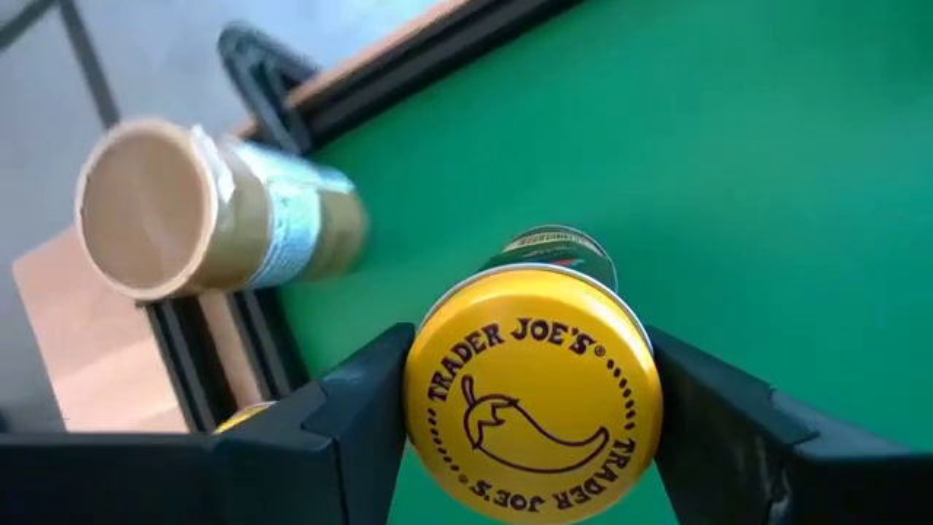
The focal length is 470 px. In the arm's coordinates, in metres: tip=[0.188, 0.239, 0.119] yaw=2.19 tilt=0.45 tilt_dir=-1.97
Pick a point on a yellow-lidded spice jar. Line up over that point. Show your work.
Yellow-lidded spice jar: pixel (532, 401)
Going straight down, the gripper lands at: (514, 349)
Error right in the picture ≈ 0.007 m
Error up in the picture ≈ -0.005 m
Picture right, in the arm's axes = (cos(yaw), sin(yaw)) = (cos(2.19), sin(2.19)) = (-0.580, 0.814)
Picture up, in the arm's axes = (-sin(yaw), cos(yaw)) = (-0.814, -0.580)
Move = error right * picture right + error up * picture up = 0.007 * (-0.580, 0.814) + (-0.005) * (-0.814, -0.580) = (0.000, 0.009) m
Target = tip + move = (0.188, 0.239) + (0.000, 0.009) = (0.188, 0.248) m
Length of the move = sqrt(0.000^2 + 0.009^2) = 0.009 m
Lined up already (within 0.02 m)? 0.009 < 0.02, so yes
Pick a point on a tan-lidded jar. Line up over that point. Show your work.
Tan-lidded jar: pixel (146, 204)
Going straight down, the gripper lands at: (514, 349)
Error right in the picture ≈ -0.124 m
Error up in the picture ≈ 0.041 m
Picture right, in the arm's axes = (cos(yaw), sin(yaw)) = (cos(2.19), sin(2.19)) = (-0.580, 0.814)
Picture up, in the arm's axes = (-sin(yaw), cos(yaw)) = (-0.814, -0.580)
Move = error right * picture right + error up * picture up = -0.124 * (-0.580, 0.814) + 0.041 * (-0.814, -0.580) = (0.039, -0.125) m
Target = tip + move = (0.188, 0.239) + (0.039, -0.125) = (0.227, 0.114) m
Length of the move = sqrt(0.039^2 + (-0.125)^2) = 0.131 m
Lined up already (within 0.02 m)? 0.131 >= 0.02, so no
